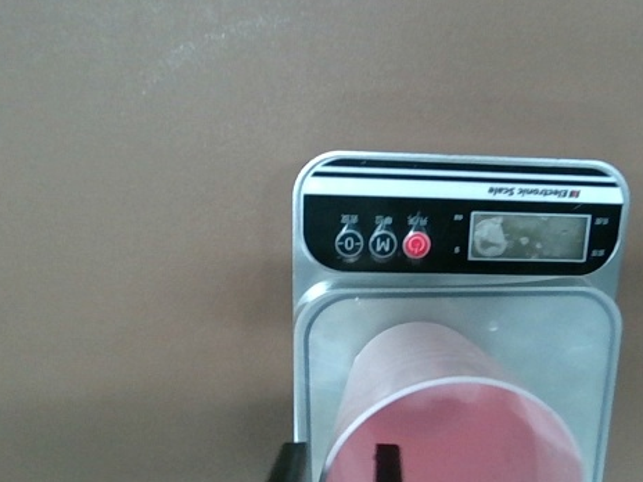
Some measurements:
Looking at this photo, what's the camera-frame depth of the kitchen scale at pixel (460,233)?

22.5 cm

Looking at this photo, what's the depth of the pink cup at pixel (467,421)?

22.6 cm

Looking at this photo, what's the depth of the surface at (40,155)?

25.0 cm

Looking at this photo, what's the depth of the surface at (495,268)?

22.7 cm

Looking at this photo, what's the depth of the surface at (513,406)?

20.1 cm

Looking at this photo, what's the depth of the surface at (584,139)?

24.7 cm

